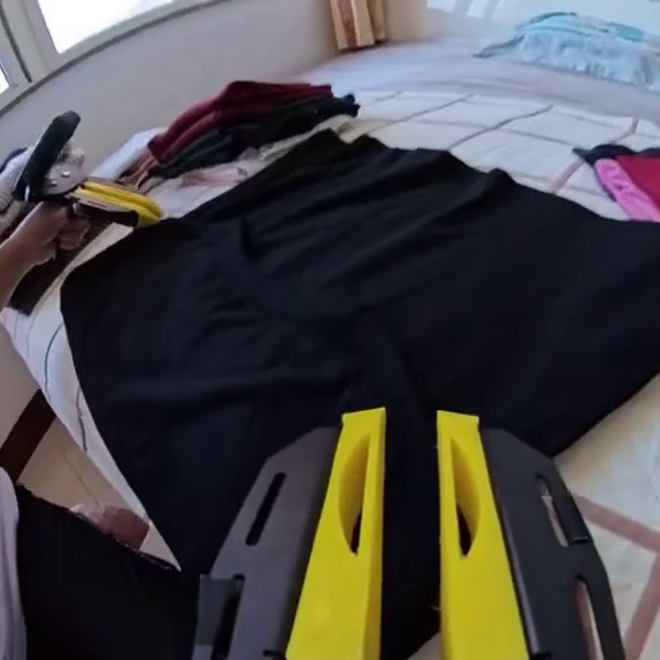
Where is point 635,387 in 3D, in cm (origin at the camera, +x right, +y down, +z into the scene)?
(16.2, 1.9, 15.7)

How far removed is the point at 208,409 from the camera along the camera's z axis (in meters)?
0.261

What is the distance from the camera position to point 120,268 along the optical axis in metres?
0.434

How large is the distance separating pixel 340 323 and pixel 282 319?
1.97 inches

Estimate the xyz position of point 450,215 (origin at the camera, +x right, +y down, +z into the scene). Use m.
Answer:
(0.106, -0.113, 0.347)

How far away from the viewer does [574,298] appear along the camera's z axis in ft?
0.753

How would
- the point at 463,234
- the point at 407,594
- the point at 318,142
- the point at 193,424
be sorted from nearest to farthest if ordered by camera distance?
the point at 407,594 → the point at 193,424 → the point at 463,234 → the point at 318,142

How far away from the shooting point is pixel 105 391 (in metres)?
0.332

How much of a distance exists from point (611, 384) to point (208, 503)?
0.249 m

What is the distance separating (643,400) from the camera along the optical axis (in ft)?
0.544

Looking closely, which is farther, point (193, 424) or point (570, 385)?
point (193, 424)

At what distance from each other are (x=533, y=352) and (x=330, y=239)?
223mm

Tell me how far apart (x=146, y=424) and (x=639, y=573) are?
0.343 m

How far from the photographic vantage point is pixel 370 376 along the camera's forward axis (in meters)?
0.229

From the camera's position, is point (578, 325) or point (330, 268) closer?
point (578, 325)

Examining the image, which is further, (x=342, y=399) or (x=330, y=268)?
(x=330, y=268)

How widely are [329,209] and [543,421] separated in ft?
1.064

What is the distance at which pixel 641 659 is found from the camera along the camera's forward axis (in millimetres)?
74

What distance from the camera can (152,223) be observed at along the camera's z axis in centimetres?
45.3

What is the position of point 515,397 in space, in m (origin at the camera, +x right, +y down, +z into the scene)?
(0.095, 0.031, 0.174)

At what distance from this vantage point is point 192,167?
0.619 meters

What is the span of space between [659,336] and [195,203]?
23.82 inches

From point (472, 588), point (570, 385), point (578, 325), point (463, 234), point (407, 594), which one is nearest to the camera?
point (472, 588)
